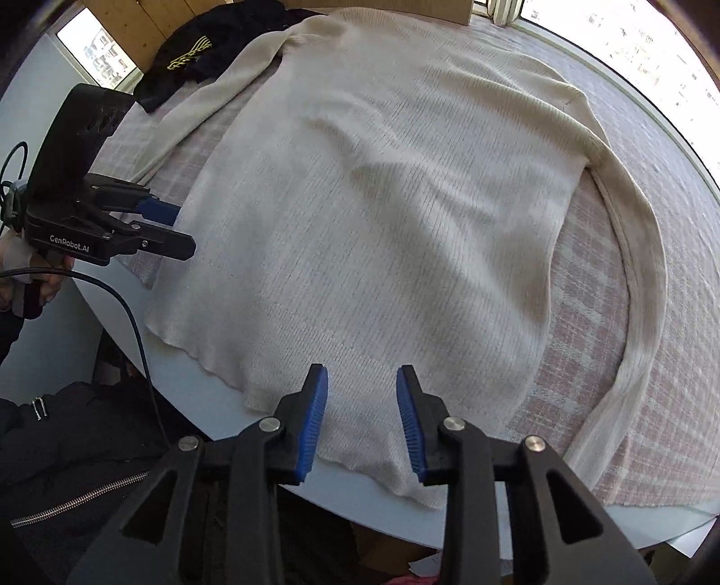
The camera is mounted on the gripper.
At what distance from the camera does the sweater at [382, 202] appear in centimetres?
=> About 15.1 cm
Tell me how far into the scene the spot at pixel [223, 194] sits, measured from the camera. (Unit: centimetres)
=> About 16.6 cm
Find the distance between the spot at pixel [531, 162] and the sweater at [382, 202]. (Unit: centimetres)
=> About 10.5 cm
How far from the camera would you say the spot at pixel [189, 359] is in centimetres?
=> About 15.9 cm
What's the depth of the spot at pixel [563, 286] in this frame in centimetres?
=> About 13.3 cm
